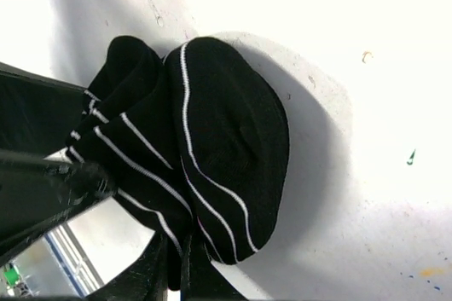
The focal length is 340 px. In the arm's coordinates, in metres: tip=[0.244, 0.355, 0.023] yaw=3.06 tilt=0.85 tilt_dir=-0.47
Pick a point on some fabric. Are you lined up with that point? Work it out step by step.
Fabric: at (188, 132)
Spot straight below the gripper: (197, 226)
Error right in the picture ≈ 0.011 m (measured in the arm's xy plane; from this camera angle, the point appears left of the landing spot)
Error up in the picture ≈ 0.053 m
Picture right, in the arm's axes = (cos(yaw), sin(yaw)) = (cos(3.06), sin(3.06)) = (-0.997, 0.082)
Picture up, in the arm's axes = (-sin(yaw), cos(yaw)) = (-0.082, -0.997)
Move = error right · picture right + error up · picture up = 0.011 · (-0.997, 0.082) + 0.053 · (-0.082, -0.997) = (-0.015, -0.052) m
New position = tip + move = (0.244, 0.355) + (-0.015, -0.052) = (0.229, 0.303) m
Length of the move = √((-0.015)² + (-0.052)²) = 0.054 m
Lined up (within 0.02 m)? 0.054 ≥ 0.02, so no
